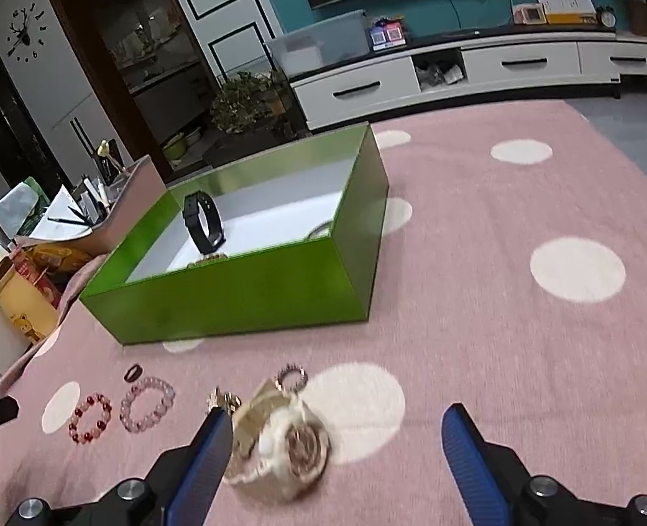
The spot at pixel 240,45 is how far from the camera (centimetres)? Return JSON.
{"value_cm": 195.3}
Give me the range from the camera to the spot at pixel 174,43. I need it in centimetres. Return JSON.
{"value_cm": 351.1}
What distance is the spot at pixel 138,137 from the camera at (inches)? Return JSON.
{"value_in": 102.6}
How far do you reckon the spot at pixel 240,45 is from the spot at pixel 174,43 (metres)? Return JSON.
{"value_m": 2.275}
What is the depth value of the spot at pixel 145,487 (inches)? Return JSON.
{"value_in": 2.7}
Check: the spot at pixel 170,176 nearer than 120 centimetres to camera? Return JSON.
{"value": false}
